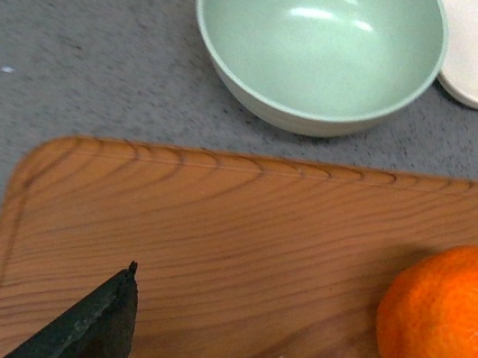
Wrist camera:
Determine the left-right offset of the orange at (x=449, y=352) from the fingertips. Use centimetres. 5.3 to the right
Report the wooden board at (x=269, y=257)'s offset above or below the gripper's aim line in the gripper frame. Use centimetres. 7.4 down
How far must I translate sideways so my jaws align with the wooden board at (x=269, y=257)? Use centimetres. 1.4 to the left
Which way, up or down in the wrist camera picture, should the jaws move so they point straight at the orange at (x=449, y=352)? down
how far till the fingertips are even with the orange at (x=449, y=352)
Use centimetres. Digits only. 3.6
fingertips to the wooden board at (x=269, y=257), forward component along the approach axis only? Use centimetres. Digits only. 11.3
